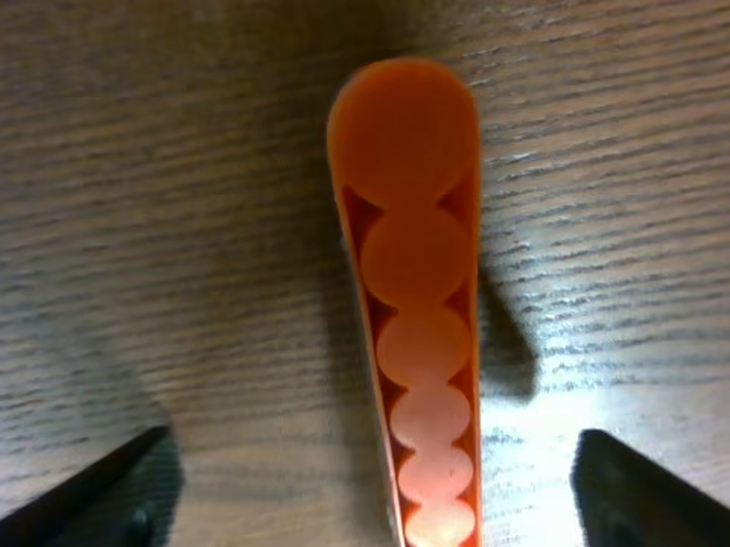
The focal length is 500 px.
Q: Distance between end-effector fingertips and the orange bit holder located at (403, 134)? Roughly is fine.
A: 6 cm
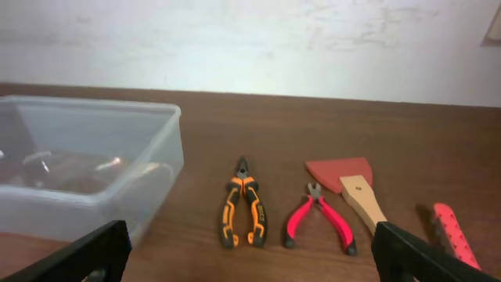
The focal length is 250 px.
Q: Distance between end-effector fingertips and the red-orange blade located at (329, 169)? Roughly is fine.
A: 31 cm
